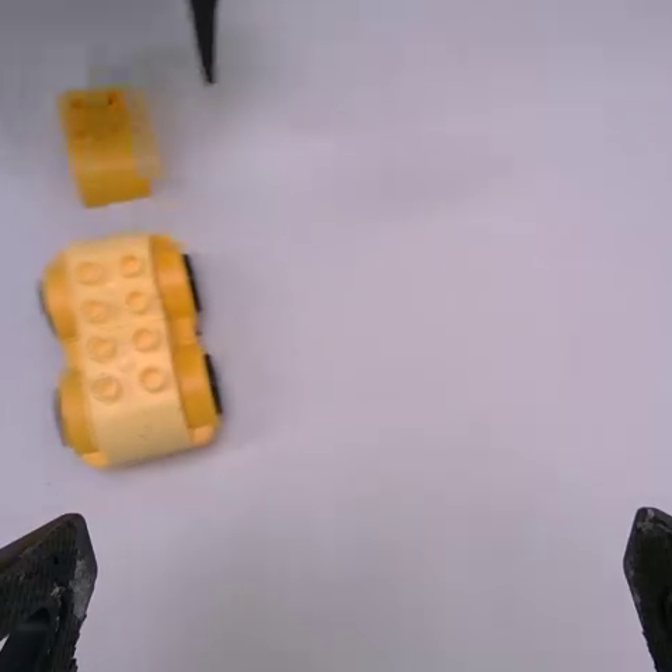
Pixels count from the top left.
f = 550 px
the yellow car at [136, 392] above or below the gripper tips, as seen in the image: above
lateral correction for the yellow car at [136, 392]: left
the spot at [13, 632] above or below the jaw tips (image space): below
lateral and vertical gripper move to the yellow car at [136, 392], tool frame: left by 3.3 in / down by 1.3 in
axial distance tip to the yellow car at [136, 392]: 4.1 in
